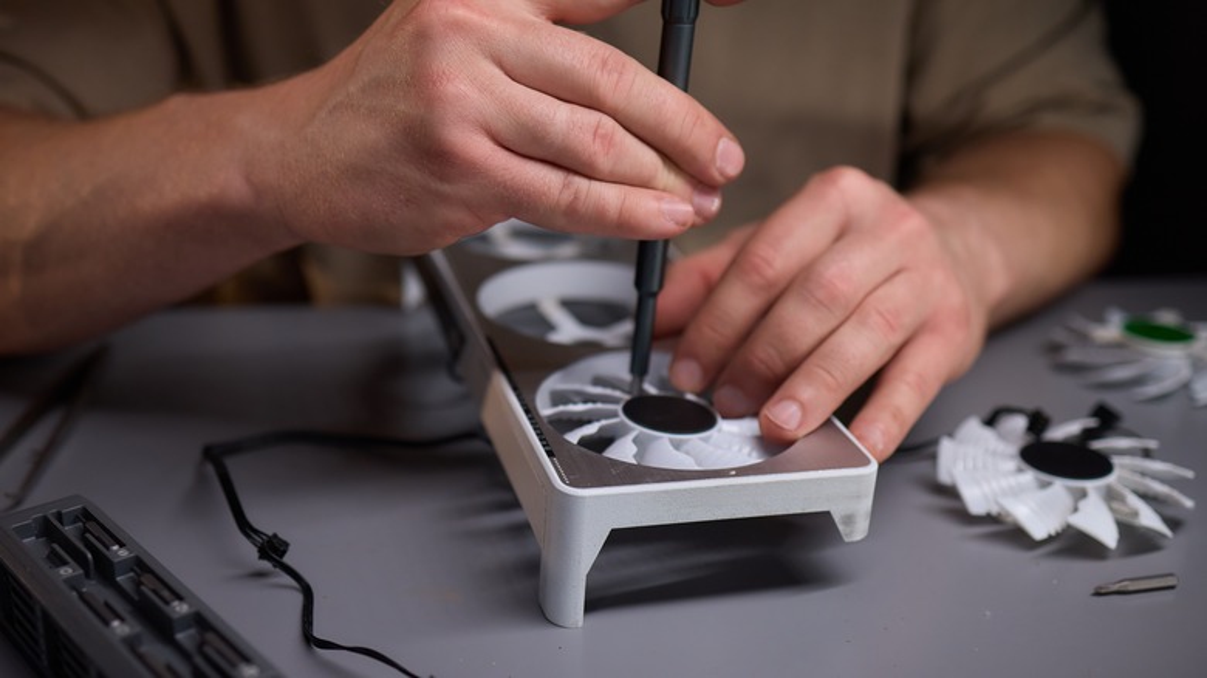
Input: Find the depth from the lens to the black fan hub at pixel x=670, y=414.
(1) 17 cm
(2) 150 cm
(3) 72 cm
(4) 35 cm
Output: (3)
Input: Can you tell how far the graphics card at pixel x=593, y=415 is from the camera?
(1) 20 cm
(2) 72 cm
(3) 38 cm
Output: (2)
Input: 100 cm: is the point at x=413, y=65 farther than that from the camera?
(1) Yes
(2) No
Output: (2)
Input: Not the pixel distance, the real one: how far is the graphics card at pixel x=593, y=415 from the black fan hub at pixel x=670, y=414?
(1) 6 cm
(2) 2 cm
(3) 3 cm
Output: (3)
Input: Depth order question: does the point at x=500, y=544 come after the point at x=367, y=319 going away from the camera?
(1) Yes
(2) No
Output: (2)
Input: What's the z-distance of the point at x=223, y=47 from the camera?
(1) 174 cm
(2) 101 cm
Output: (2)
